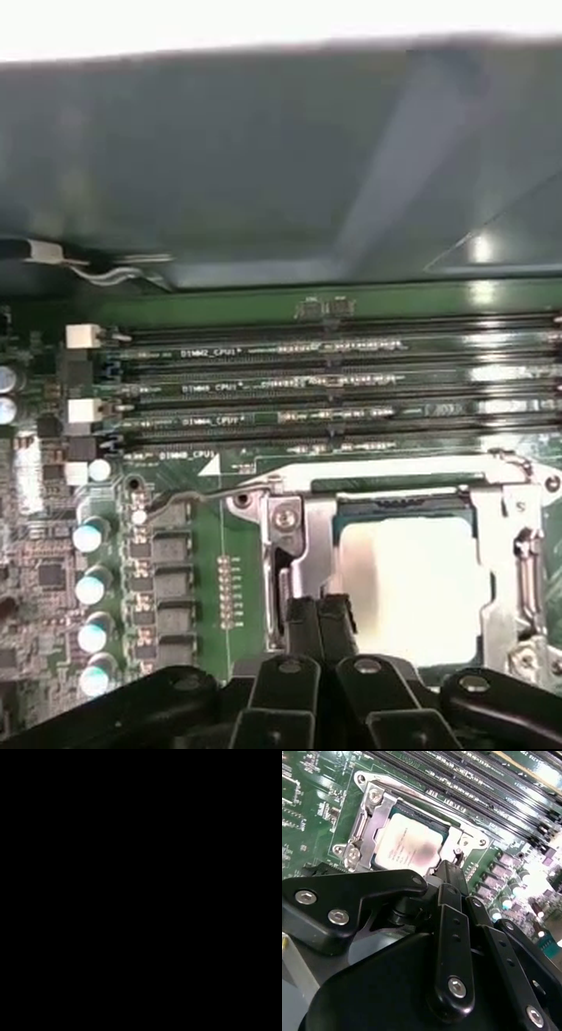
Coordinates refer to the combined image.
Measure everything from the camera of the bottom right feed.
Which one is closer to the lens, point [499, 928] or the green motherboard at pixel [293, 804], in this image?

point [499, 928]

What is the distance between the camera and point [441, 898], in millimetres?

110 mm

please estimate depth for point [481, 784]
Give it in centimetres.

14.9 cm

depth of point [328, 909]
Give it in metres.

0.075 m

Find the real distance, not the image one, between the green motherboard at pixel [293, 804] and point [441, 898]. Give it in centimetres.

13.2 cm

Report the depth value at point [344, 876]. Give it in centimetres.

9.3 cm

